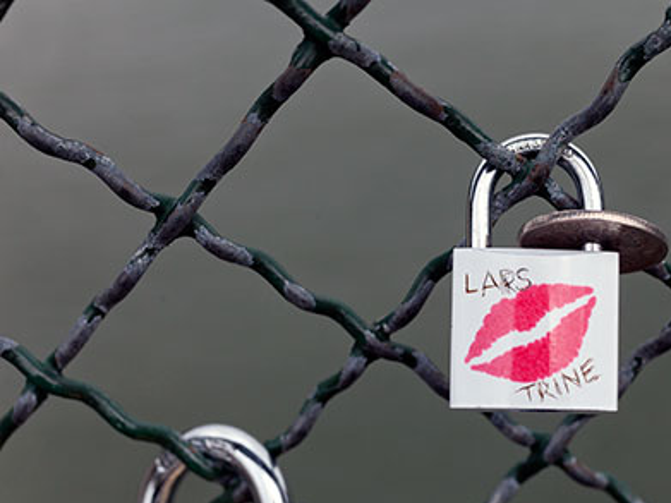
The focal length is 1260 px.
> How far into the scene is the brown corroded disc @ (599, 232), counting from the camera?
29.2 centimetres
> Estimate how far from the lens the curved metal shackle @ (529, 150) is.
32.9 centimetres
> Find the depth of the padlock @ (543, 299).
29.3 centimetres
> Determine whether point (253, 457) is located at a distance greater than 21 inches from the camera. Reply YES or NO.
NO
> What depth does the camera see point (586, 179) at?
31.7 centimetres
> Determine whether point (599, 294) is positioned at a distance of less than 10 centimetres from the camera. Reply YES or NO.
NO
